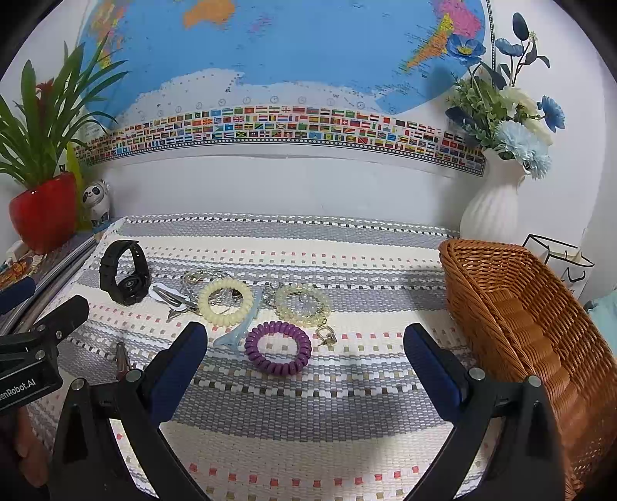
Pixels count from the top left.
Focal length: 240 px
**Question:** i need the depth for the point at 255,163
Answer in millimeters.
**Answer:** 342mm

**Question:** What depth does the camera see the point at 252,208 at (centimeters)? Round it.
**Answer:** 38cm

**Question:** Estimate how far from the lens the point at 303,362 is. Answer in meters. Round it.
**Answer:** 0.16m

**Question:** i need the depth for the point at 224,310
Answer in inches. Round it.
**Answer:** 8in

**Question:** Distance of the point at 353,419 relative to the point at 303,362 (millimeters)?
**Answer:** 57mm

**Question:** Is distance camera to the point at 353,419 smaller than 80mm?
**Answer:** no

